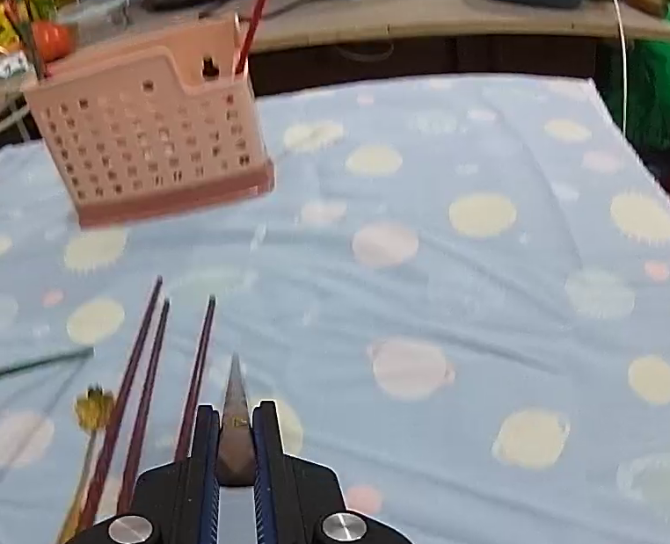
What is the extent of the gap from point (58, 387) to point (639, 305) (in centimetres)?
38.4

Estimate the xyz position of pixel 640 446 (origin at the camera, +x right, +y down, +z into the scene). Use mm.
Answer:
(165, 88, 245)

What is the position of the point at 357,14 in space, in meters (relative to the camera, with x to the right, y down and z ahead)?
(0.047, -0.394, 0.773)

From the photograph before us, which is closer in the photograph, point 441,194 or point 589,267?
point 589,267

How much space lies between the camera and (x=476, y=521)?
0.756ft

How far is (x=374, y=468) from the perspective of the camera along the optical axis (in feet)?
0.848

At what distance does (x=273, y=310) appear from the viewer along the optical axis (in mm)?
352

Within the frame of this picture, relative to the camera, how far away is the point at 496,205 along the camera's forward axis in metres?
0.409

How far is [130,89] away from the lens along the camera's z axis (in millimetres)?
384

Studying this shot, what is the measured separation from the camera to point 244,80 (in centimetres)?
40.5

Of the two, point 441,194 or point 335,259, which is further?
point 441,194

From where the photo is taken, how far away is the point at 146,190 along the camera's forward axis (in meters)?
0.446

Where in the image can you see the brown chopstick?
(236,411)

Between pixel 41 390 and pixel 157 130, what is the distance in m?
0.222

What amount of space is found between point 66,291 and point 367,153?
0.288 m

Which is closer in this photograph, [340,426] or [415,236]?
[340,426]

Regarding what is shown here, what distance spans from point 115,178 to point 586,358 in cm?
38.7

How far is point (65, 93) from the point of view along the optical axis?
0.380m
